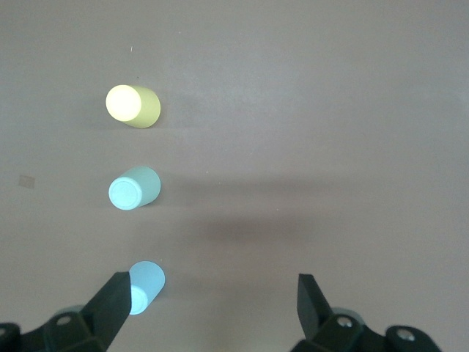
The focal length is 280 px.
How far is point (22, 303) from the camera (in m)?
0.591
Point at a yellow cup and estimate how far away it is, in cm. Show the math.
Position in the image: (134, 105)
Edge pixels: (107, 96), (159, 113)
Size in the image = √((159 − 107)² + (113 − 96)²) = 55 px
Actual size ≈ 9.6 cm
Distance from the camera = focal length × actual size ÷ size in the image = 280 × 9.6 ÷ 55 = 48.9 cm
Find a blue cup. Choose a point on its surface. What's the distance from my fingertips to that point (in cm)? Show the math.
Where the fingertips would meet: at (217, 280), depth ≈ 16.4 cm
Blue cup: at (135, 188), depth ≈ 46.4 cm
Ahead = object depth − fingertip depth = 46.4 − 16.4 = 30.0 cm
Right of the fingertips ≈ -15.4 cm
Down from the fingertips ≈ -4.1 cm
Total distance = √(ahead² + right² + down²) = √(30.0² + (-15.4)² + (-4.1)²) = 34.0 cm
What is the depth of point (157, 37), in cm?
50.8
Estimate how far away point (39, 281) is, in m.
0.583
